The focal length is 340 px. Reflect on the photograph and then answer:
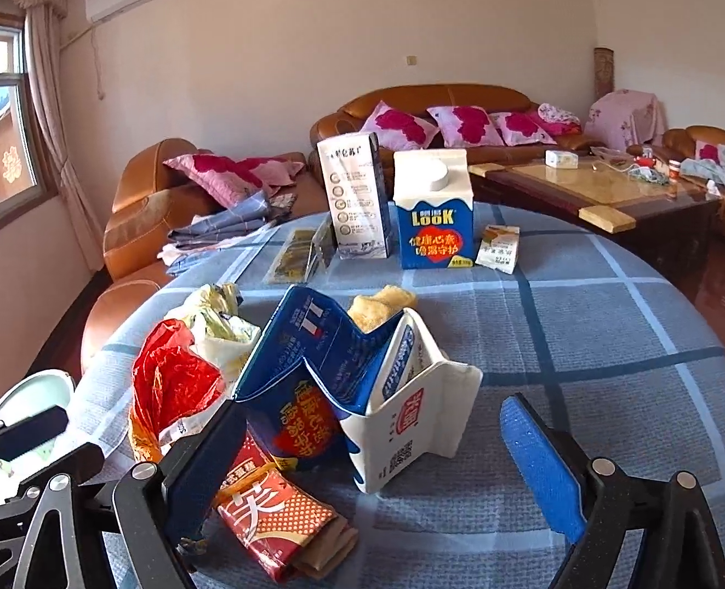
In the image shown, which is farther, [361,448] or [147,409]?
[147,409]

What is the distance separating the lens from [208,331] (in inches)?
8.95

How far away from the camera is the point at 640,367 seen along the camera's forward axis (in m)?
0.167

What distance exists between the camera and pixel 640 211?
0.813 metres

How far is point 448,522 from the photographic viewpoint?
12.8cm

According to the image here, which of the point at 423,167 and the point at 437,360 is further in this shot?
the point at 423,167

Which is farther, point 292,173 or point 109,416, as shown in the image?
point 292,173

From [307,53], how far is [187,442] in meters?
2.833

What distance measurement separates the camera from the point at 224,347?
0.686 ft

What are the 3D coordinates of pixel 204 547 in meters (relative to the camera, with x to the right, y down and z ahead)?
(-0.082, 0.128, 0.123)

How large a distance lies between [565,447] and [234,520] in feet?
0.462

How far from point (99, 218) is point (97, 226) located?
7.69 inches

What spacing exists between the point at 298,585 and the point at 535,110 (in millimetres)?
3217

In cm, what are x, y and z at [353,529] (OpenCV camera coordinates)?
(-0.5, 10.9, 13.0)

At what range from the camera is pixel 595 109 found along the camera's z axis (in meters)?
2.538

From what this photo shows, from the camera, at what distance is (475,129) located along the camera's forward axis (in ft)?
6.846

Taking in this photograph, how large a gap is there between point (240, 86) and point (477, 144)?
180.8cm

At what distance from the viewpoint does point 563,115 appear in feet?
6.987

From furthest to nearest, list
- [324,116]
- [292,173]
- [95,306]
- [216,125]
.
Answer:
[324,116] > [216,125] > [292,173] > [95,306]

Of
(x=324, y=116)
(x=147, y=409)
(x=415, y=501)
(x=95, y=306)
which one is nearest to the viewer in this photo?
(x=415, y=501)

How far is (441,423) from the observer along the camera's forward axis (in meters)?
0.148

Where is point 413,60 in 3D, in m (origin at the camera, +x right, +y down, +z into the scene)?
(0.415, -1.983, 2.340)

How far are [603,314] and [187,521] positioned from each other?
0.285 meters
